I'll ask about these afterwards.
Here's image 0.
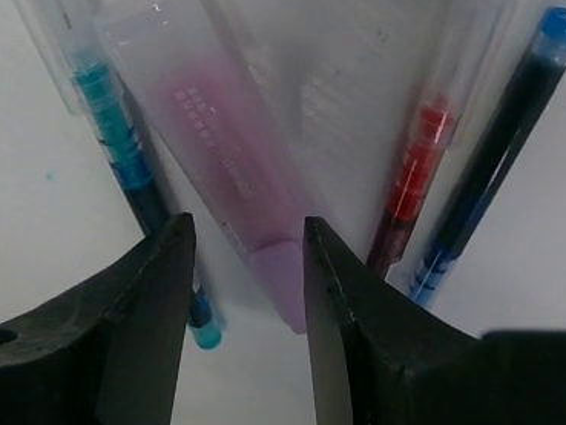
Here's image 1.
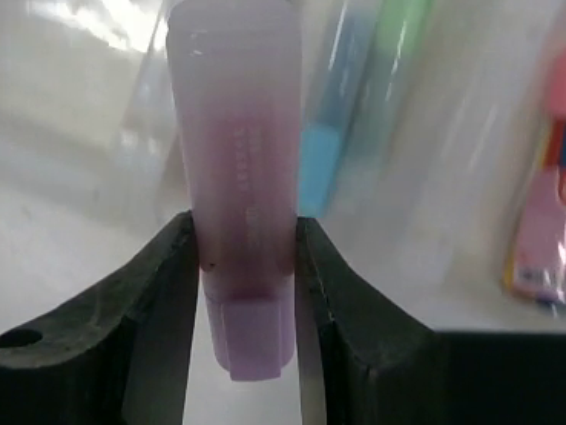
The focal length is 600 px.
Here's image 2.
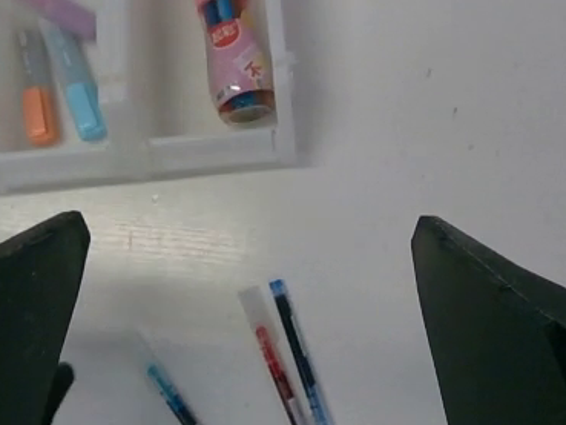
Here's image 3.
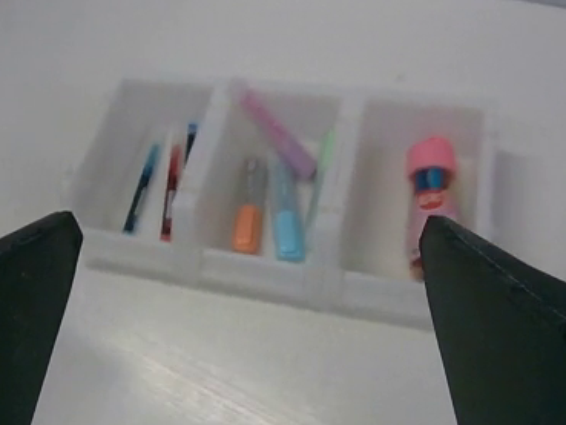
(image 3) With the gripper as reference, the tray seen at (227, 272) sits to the left.
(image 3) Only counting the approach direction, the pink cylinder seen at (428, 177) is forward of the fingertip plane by 230 mm.
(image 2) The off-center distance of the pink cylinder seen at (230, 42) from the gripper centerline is 25 mm to the left.
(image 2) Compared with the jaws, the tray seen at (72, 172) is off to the left.
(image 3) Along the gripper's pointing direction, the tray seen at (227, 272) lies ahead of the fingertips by 164 mm.
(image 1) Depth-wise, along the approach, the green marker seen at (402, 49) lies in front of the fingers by 145 mm.
